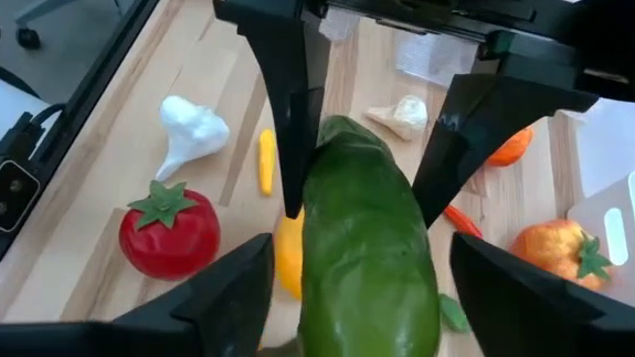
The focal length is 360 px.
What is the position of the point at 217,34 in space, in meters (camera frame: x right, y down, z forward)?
(-0.109, -0.156, 0.397)

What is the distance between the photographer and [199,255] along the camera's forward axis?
255 millimetres

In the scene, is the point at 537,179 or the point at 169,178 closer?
the point at 169,178

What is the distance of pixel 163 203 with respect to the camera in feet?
0.81

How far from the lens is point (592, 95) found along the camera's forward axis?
0.343 ft

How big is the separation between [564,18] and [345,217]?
0.302ft

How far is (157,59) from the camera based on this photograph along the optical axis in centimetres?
36.8

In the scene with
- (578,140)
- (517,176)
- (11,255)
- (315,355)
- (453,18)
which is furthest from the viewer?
(578,140)

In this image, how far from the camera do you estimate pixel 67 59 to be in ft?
3.75

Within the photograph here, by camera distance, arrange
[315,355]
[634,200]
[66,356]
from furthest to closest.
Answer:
[634,200]
[315,355]
[66,356]

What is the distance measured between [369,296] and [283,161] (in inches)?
2.60

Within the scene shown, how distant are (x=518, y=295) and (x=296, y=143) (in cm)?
8.4

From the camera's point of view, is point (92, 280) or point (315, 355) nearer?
point (315, 355)

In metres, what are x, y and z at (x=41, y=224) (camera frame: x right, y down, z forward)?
(-0.213, 0.036, 0.280)

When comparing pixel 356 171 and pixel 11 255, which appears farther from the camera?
pixel 11 255

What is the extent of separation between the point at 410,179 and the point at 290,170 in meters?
0.26

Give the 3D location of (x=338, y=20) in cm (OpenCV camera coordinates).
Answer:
(2.6, -19.6, 45.1)

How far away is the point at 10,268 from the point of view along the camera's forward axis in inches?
10.40

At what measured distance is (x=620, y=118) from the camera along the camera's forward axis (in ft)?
1.65

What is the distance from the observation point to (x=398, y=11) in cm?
11.8

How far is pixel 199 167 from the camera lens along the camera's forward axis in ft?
1.08

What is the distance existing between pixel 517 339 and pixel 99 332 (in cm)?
7.5

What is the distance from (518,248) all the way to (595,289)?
69 millimetres
